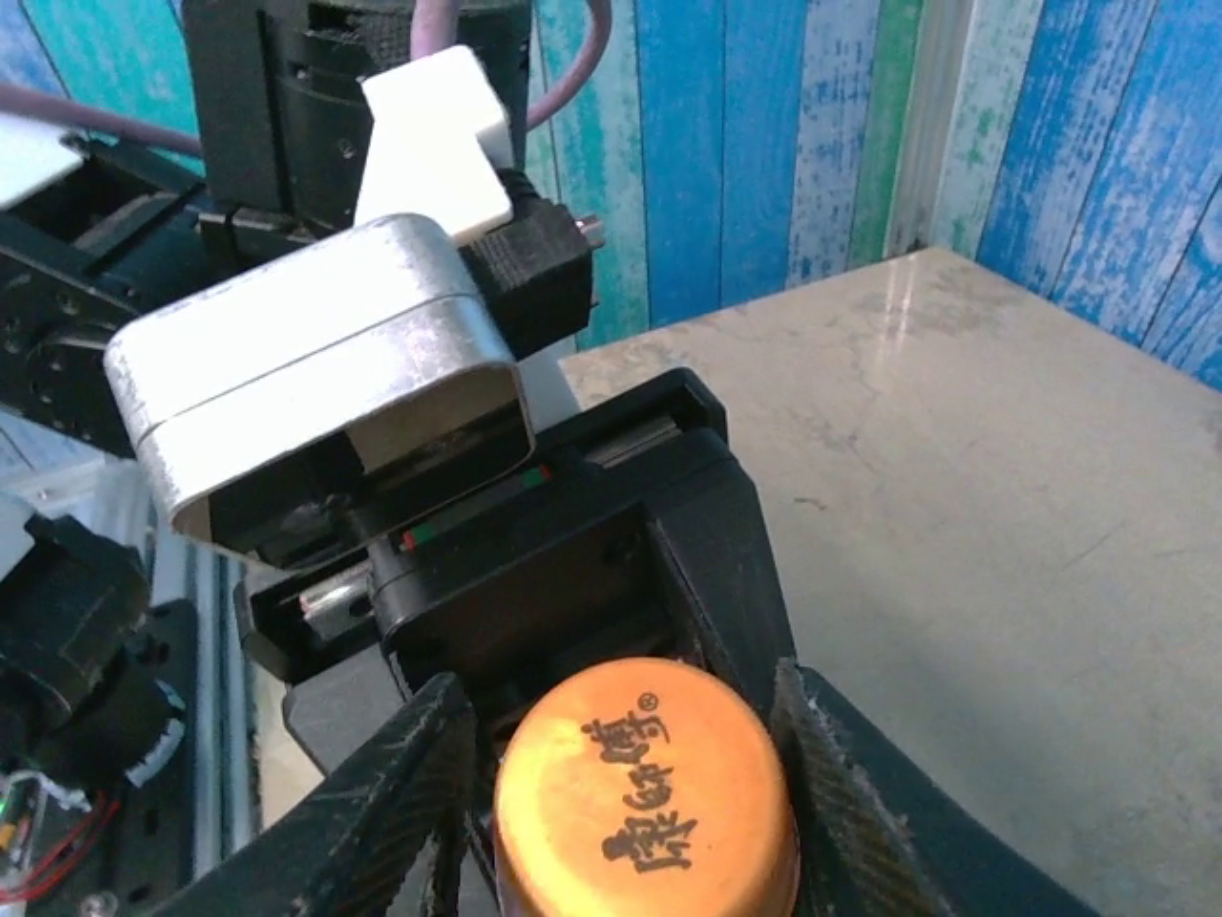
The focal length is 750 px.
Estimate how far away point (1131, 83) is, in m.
0.576
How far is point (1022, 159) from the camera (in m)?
0.681
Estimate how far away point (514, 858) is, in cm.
6.9
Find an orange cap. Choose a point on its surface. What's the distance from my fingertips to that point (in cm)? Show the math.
Where the fingertips would meet: pixel (622, 709), depth ≈ 9.6 cm
Orange cap: pixel (642, 801), depth ≈ 7.0 cm
Forward = object depth - fingertip depth = 7.0 - 9.6 = -2.6 cm
Right of the fingertips ≈ 0.1 cm
Down from the fingertips ≈ 0.0 cm
Total distance = √(forward² + right² + down²) = √((-2.6)² + 0.1² + 0.0²) = 2.6 cm
